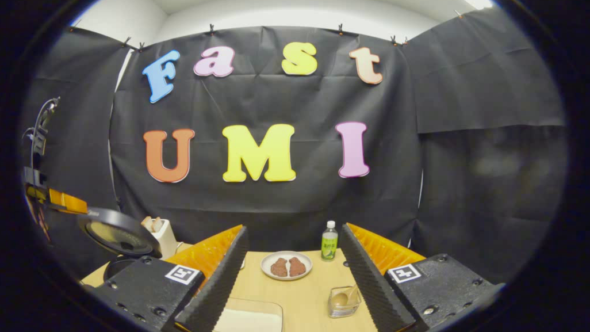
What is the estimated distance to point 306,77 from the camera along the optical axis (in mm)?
862

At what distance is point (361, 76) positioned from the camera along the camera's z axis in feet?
2.926

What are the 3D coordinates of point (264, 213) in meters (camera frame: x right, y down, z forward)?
(-0.145, 0.260, 0.857)

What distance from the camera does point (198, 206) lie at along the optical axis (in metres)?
0.811

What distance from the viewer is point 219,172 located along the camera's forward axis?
2.717 feet

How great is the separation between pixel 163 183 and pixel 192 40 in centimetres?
95.7

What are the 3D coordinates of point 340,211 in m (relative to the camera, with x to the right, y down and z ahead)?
(0.231, 0.266, 0.901)

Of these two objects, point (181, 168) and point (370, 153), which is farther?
point (370, 153)

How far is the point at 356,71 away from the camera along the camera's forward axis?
2.927 feet

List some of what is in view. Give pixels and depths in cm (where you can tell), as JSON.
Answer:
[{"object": "table", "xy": [314, 314]}, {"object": "plate", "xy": [286, 265], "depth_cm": 63.5}, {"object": "raised lid", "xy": [118, 238]}, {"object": "holder", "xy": [343, 301]}, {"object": "rice tray", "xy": [248, 322]}]

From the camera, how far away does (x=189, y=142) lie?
2.586 feet

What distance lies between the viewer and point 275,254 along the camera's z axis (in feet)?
2.301

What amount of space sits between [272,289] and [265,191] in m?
0.506

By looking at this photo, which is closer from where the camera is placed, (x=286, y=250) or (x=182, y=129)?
(x=182, y=129)

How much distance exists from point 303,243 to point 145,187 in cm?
90.5

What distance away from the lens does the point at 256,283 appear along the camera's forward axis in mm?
521

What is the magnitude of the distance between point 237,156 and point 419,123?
3.432ft
